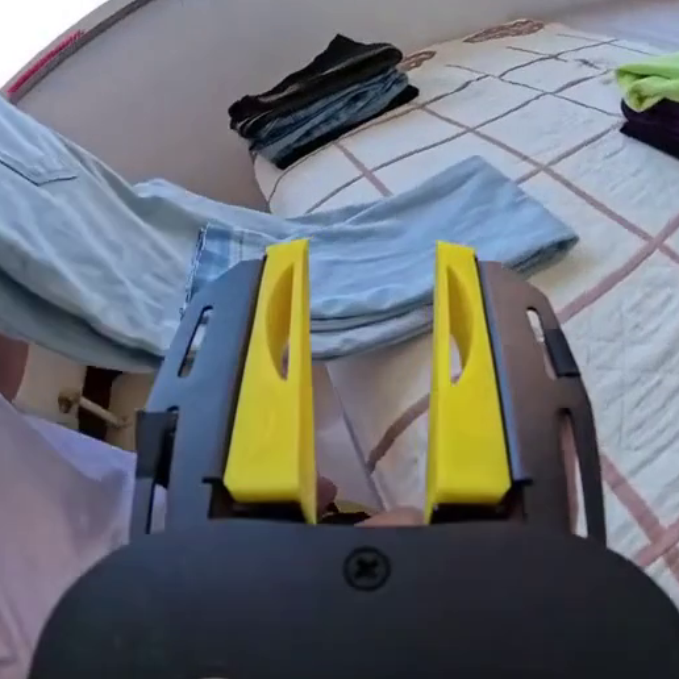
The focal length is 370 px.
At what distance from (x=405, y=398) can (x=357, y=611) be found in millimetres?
235

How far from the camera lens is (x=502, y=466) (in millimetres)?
64

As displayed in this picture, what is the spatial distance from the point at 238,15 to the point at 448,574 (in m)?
1.252

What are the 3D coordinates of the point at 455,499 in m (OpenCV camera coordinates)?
(0.021, 0.030, 0.063)

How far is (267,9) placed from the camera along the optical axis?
2.616 feet

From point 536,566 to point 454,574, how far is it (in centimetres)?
1.3

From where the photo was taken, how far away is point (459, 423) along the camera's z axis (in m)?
0.070

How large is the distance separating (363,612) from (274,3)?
4.148 feet

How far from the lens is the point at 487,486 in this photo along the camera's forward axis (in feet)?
0.202

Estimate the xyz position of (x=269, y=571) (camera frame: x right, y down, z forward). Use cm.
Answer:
(-1.1, 3.4, 4.9)

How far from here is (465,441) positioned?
0.222 ft

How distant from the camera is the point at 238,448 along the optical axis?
7.1 cm

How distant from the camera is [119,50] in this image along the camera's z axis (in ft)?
2.510

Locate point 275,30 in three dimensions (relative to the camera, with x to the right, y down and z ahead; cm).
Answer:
(-21.3, -89.4, 84.6)

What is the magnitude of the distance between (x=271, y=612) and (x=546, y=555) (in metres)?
0.041

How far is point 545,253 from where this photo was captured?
0.941 feet

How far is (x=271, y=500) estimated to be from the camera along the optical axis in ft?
0.216
